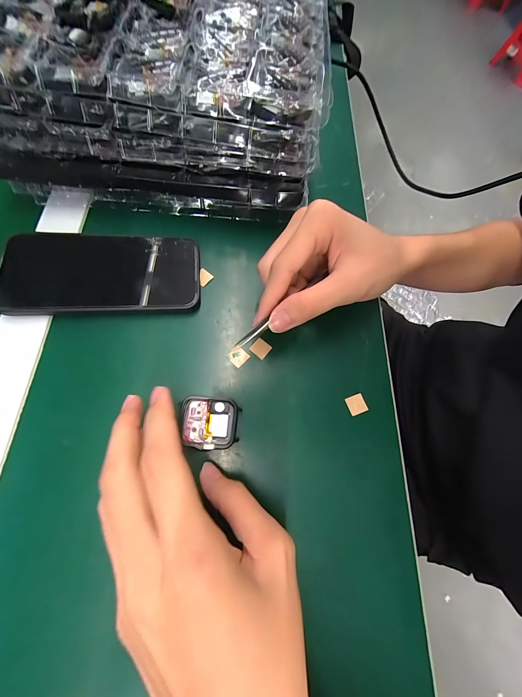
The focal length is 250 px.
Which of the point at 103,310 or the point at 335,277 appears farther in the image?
the point at 103,310

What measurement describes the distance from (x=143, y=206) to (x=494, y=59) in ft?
8.020

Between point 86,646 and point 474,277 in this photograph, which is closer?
point 86,646

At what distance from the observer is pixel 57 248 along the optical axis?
22.5 centimetres

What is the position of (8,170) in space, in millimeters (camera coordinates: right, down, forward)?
(-218, -153, 218)

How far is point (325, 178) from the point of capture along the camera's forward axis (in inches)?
11.37

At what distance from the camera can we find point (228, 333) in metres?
0.228

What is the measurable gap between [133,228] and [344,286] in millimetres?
237

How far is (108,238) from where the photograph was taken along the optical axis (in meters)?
0.233

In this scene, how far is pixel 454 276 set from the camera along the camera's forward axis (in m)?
0.282

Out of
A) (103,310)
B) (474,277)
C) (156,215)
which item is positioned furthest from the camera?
(474,277)

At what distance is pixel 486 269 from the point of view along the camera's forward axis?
296mm

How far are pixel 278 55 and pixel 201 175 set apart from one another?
10.7 cm

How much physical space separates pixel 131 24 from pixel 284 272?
261 millimetres

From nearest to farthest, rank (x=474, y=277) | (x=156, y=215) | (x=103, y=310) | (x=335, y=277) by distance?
(x=335, y=277), (x=103, y=310), (x=156, y=215), (x=474, y=277)

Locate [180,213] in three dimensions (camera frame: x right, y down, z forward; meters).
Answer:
(-0.084, -0.141, 0.264)

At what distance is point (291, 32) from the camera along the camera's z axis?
227 mm

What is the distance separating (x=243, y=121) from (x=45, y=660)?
15.42 inches

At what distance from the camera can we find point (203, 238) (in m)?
0.283

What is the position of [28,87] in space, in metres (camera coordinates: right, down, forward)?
(-0.181, -0.203, 0.197)

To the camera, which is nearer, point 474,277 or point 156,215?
point 156,215

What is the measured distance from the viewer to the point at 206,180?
0.236 meters

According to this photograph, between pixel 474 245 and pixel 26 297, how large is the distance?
426 millimetres
